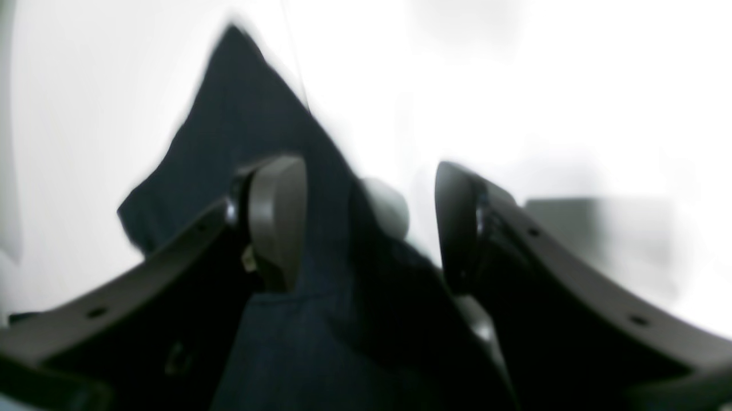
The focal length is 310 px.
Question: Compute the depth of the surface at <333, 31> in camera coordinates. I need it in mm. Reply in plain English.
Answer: The surface at <333, 31> lies at roughly 156 mm from the camera.

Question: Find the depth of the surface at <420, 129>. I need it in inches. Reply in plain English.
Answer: The surface at <420, 129> sits 5.6 in from the camera.

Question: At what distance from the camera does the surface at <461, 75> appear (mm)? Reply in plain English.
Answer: The distance between the lens and the surface at <461, 75> is 132 mm.

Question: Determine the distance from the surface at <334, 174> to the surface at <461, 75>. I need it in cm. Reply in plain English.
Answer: The 3D distance between the surface at <334, 174> and the surface at <461, 75> comes to 7.0 cm.

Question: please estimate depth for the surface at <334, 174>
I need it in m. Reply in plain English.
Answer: The depth of the surface at <334, 174> is 0.148 m.

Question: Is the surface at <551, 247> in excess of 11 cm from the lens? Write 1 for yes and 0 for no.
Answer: 0

